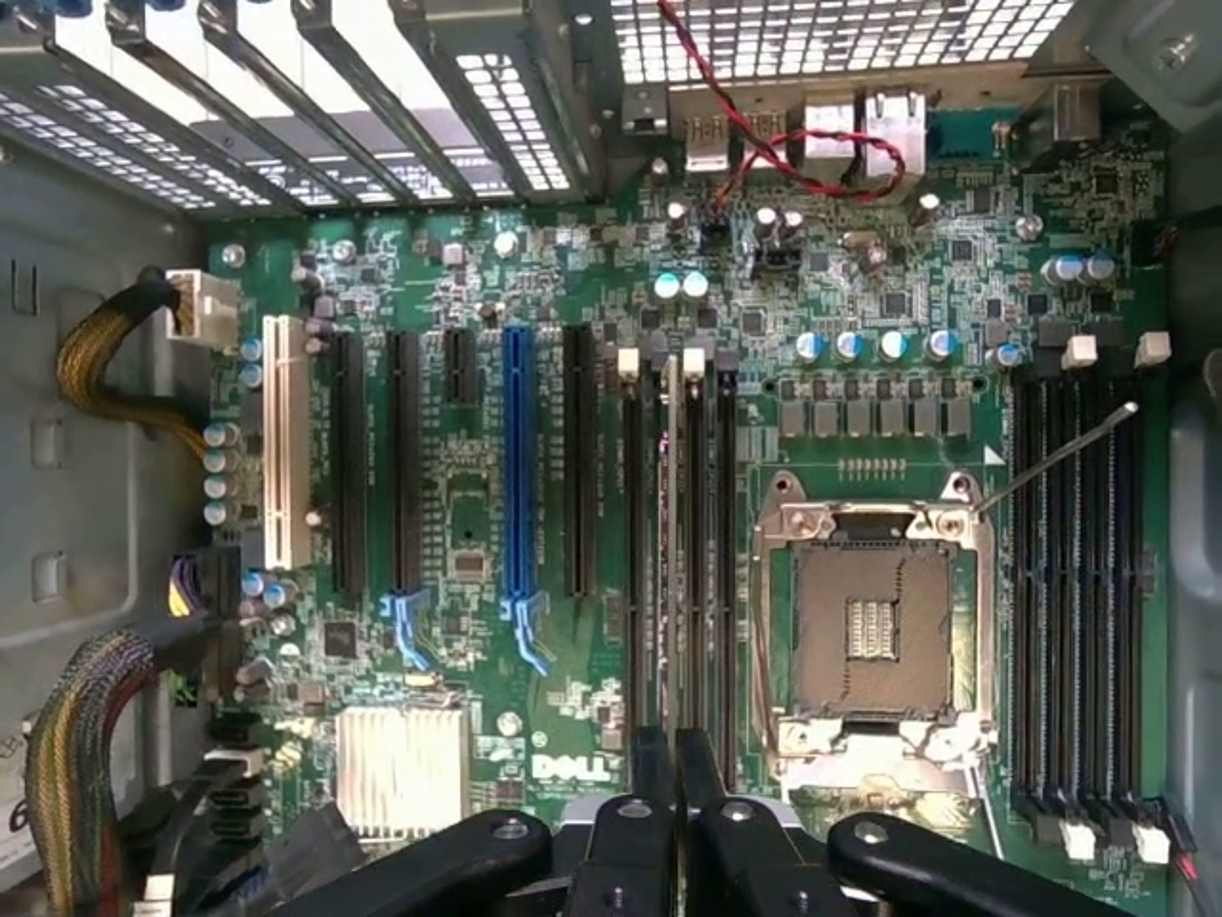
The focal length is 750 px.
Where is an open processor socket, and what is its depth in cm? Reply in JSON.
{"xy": [873, 633], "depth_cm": 24.5}
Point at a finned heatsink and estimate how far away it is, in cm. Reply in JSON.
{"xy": [403, 770], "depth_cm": 25.5}
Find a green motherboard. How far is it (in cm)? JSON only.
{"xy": [461, 497], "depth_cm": 26.2}
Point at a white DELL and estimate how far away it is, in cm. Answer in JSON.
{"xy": [575, 770], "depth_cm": 25.8}
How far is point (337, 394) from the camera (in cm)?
25.6
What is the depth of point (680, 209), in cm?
24.0
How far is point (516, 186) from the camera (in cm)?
24.2
